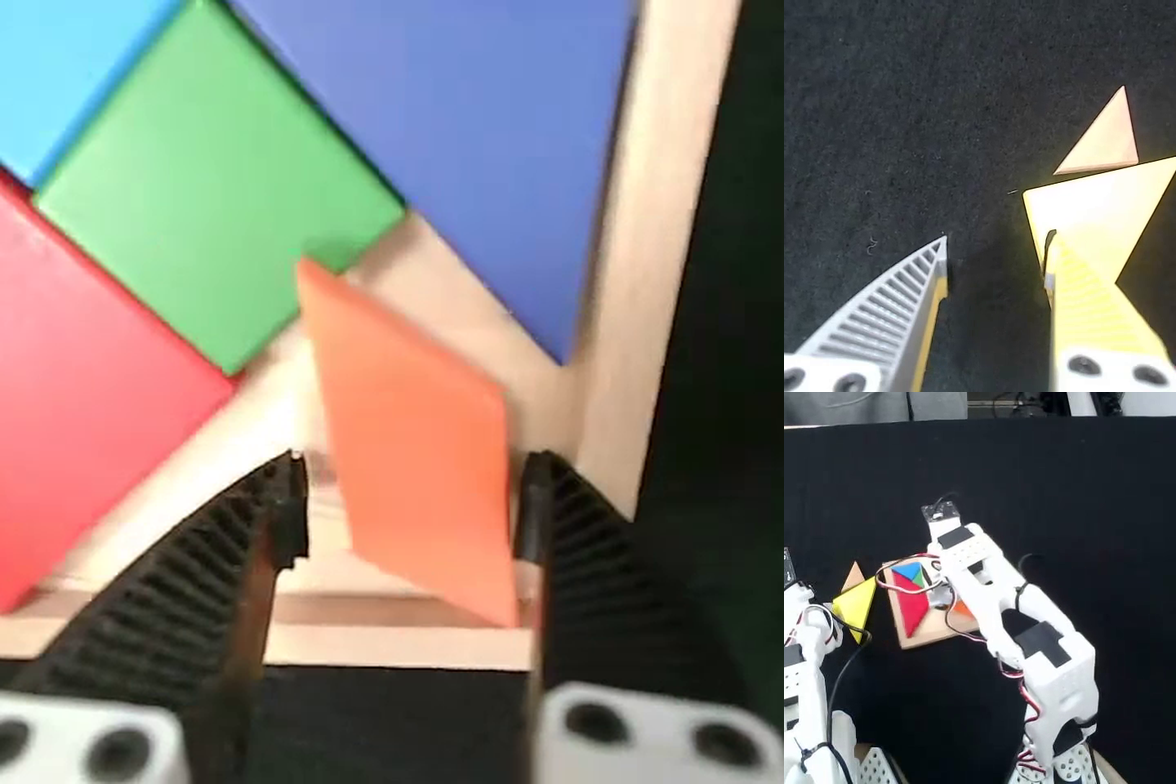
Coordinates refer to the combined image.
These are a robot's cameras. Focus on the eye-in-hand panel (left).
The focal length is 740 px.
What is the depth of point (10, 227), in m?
0.104
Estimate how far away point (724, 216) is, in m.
0.105
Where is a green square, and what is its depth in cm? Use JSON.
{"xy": [208, 203], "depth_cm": 10.0}
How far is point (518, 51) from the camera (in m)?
0.091
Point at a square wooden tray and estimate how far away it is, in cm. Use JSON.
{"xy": [673, 245], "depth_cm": 10.2}
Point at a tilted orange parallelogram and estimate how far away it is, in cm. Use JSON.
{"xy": [412, 466], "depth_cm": 12.1}
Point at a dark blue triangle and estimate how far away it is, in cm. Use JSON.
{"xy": [493, 115], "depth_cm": 9.4}
